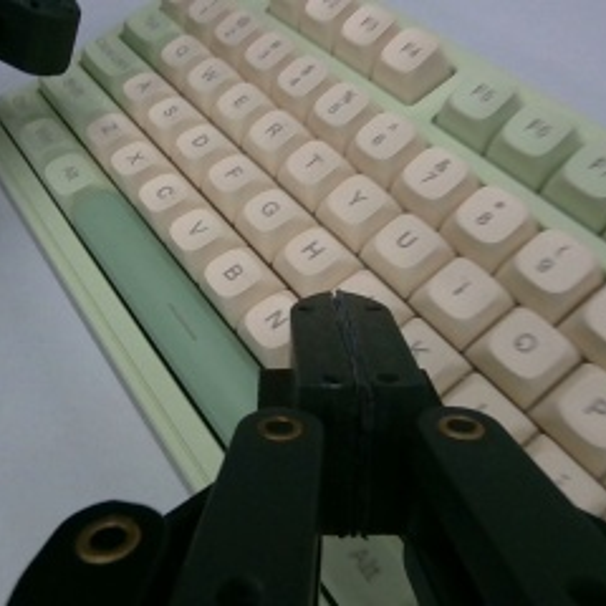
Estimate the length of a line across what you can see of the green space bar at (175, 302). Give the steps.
Actual span ≈ 1.7 cm
Opposite edges: (142, 327), (195, 288)
Apparent span = √((195 - 142)² + (327 - 288)²) = 66 px
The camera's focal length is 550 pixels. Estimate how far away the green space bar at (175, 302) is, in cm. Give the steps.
Distance = focal length · actual span / apparent span = 550 · 1.7 / 66 = 14.2 cm
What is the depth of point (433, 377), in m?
0.12
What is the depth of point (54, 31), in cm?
15.7
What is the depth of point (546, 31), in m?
0.22
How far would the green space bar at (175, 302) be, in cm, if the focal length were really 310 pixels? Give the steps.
Distance = focal length · actual span / apparent span = 310 · 1.7 / 66 = 8.0 cm
